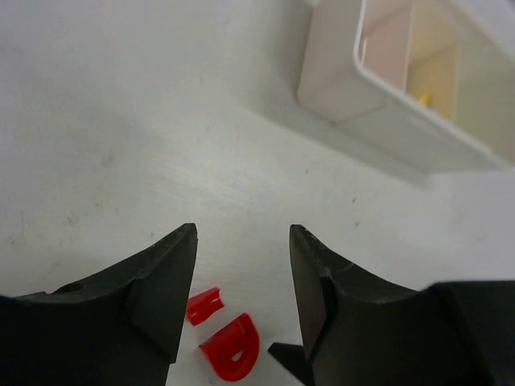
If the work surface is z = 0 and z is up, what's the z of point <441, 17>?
About 7.7 cm
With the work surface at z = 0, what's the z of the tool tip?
About 11.9 cm
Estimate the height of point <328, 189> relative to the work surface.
About 0.0 cm
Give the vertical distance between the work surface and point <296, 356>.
About 3.5 cm
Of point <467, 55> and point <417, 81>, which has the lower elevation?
Point <417, 81>
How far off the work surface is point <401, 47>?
About 6.1 cm
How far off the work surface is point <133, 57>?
About 0.0 cm
